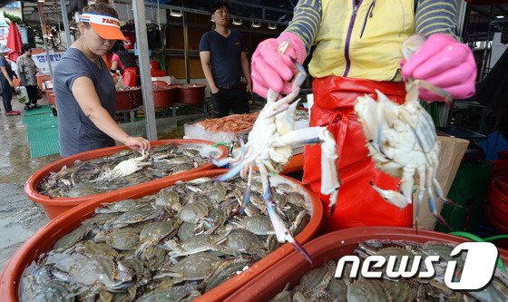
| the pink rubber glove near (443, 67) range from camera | 0.690 meters |
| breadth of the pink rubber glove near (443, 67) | 0.128 meters |
